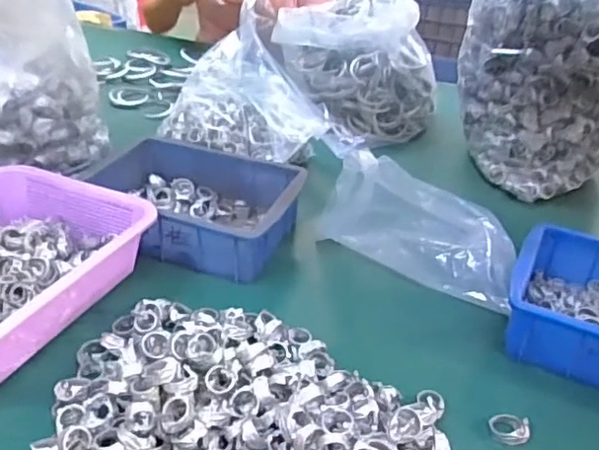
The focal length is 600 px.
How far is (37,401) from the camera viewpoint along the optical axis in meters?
0.51

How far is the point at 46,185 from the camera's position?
2.289 ft

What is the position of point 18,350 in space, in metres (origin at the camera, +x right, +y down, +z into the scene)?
(-0.252, 0.113, 0.543)

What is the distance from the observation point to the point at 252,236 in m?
0.65

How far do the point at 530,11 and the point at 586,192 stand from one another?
0.920 feet

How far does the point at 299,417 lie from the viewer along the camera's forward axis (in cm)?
45.2

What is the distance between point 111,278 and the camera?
2.109 feet

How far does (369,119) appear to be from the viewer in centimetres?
100.6

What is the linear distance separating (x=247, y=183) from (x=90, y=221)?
212 millimetres

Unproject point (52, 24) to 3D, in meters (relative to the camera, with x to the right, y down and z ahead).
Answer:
(-0.307, -0.249, 0.774)

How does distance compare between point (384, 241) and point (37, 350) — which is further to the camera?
point (384, 241)

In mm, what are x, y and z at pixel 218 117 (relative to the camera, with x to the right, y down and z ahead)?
(-112, -148, 850)

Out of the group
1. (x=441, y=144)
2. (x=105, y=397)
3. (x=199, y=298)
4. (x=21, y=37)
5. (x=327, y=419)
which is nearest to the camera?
(x=327, y=419)

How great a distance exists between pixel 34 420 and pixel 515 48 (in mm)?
756

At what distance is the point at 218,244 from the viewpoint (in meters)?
0.66

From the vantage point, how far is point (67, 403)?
49.7cm

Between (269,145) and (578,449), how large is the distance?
20.64 inches

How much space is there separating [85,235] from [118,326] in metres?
0.14

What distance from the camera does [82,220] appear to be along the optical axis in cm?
68.5

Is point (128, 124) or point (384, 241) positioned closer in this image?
point (384, 241)

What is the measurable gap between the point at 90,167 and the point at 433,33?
2212 millimetres

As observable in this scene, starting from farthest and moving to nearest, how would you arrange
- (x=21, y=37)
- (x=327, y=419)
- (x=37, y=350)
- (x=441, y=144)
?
(x=441, y=144) → (x=21, y=37) → (x=37, y=350) → (x=327, y=419)
